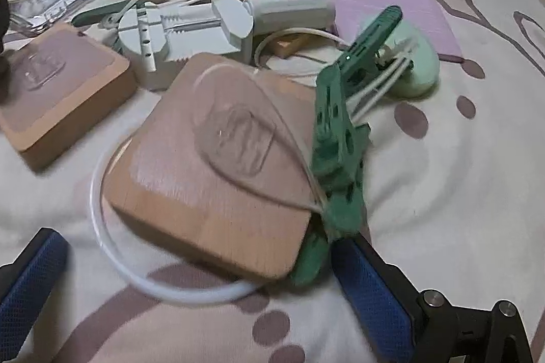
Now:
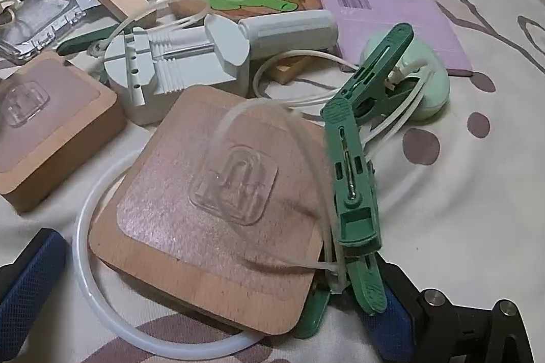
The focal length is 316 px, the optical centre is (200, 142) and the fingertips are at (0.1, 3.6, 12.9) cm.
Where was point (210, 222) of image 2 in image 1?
[214, 172]
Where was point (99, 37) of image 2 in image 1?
[111, 11]
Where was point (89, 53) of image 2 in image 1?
[101, 25]
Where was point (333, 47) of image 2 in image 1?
[330, 26]
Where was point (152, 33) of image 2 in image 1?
[162, 8]
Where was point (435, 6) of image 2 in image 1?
out of view
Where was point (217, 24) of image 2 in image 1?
[223, 1]
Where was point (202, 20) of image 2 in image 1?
out of view
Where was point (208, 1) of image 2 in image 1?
out of view
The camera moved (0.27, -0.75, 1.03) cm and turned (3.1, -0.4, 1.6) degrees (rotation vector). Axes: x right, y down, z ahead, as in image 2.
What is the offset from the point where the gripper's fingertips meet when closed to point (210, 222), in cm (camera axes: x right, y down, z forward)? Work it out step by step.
In image 1: (214, 172)
Lens distortion: small
Without the rotation = (214, 172) rotated by (-3.1, 0.4, -1.6) degrees = (217, 189)
Parallax in y = 189 − 222 = -33 px
Pixels from centre = 189 − 142 = 47 px
Depth = (focal length × move down − pixels from centre × move ahead) ÷ parallax = (316 × (-0.75) − 47 × 1.03) ÷ (-33) = (-237 − 48.41) ÷ (-33) = -285.41 ÷ (-33) = 8.6 cm
Right of the camera = (x − centre x) × depth ÷ focal length = (210 − 200) × 8.6 ÷ 316 = 0.3 cm
Down from the camera = (y − centre y) × depth ÷ focal length = (222 − 142) × 8.6 ÷ 316 = 2.2 cm
From the fingertips = (right, down, depth) − fingertips = (0.3, 2.2, 8.6) − (0.1, 3.6, 12.9) = (0.2, -1.4, -4.3) cm
Between the fingers? no
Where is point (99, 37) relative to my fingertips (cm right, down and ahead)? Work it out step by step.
In image 1: (111, 11)
Lens distortion: too large to triangulate
Depth by eye ≈ 15.0 cm
Right of the camera ≈ -5.2 cm
Down from the camera ≈ -5.4 cm
From the fingertips = (right, down, depth) − fingertips = (-5.2, -5.4, 15.0) − (0.1, 3.6, 12.9) = (-5.3, -9.0, 2.1) cm
Between the fingers? no
